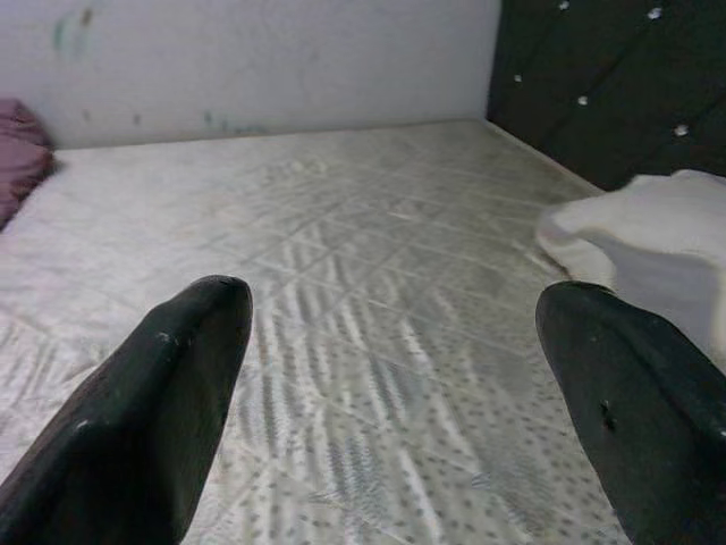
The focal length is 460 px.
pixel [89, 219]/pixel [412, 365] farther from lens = Pixel [89, 219]
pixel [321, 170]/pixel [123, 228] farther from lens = Pixel [321, 170]
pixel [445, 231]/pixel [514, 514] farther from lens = Pixel [445, 231]
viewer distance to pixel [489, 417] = 53 cm
